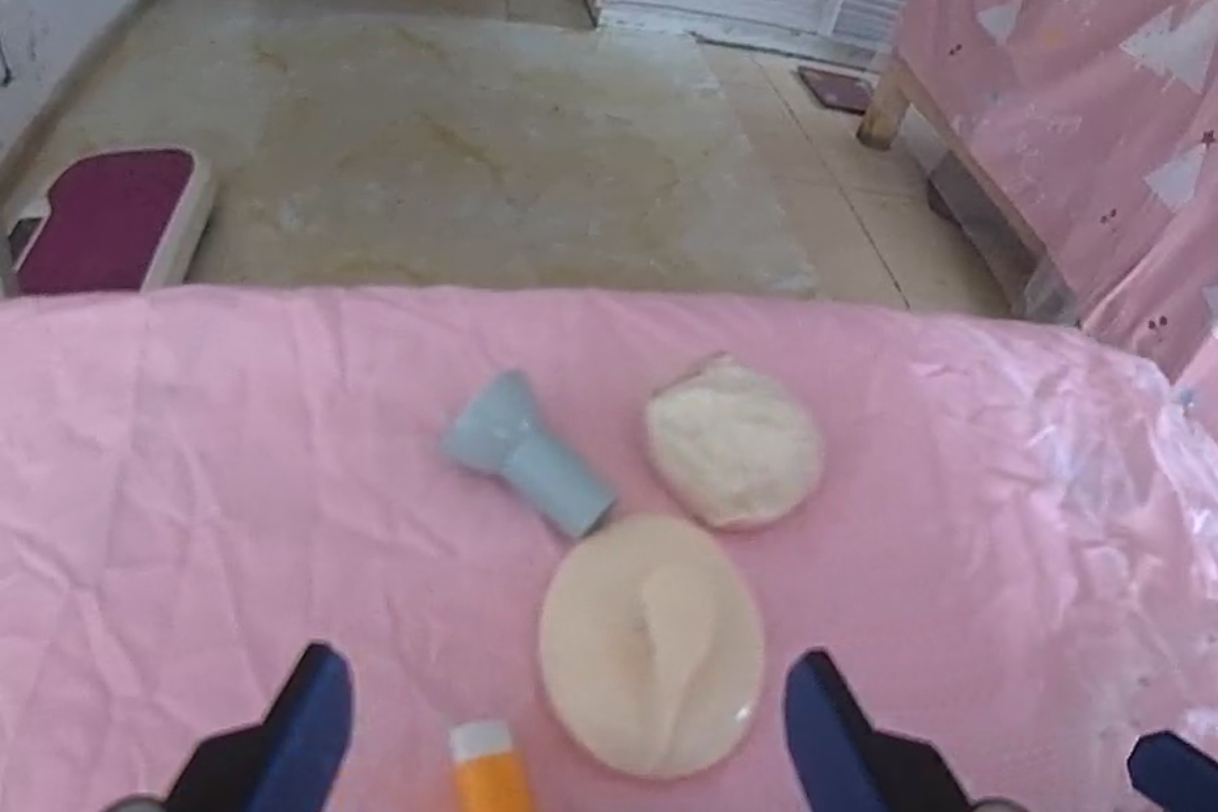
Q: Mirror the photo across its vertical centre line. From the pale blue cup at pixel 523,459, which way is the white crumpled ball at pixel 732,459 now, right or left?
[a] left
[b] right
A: [a] left
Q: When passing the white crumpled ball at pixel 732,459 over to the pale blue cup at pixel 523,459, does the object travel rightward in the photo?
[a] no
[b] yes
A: [a] no
